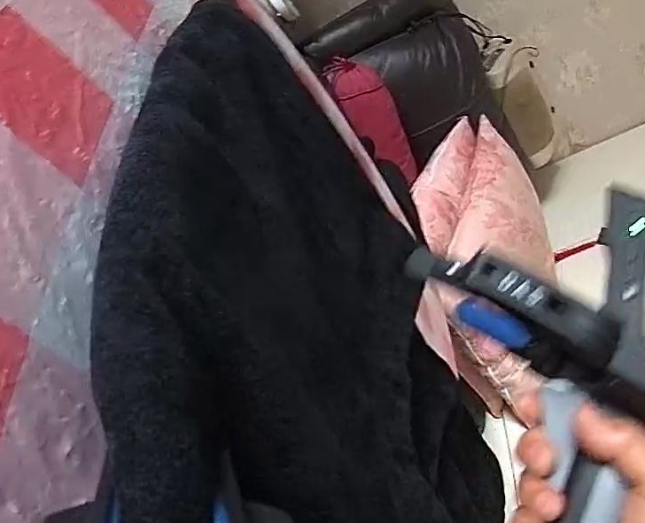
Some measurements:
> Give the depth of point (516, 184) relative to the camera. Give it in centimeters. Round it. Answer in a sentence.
Looking through the camera, point (516, 184) is about 123 centimeters away.
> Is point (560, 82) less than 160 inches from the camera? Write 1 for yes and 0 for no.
1
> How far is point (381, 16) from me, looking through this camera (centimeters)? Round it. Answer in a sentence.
Measured from the camera, point (381, 16) is 133 centimeters away.
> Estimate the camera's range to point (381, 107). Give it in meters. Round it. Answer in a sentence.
From where the picture was taken, point (381, 107) is about 1.21 meters away.
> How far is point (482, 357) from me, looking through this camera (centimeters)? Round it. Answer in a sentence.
Looking through the camera, point (482, 357) is about 115 centimeters away.
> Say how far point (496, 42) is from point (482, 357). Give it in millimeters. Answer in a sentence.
The Euclidean distance from point (496, 42) to point (482, 357) measures 940 millimeters.
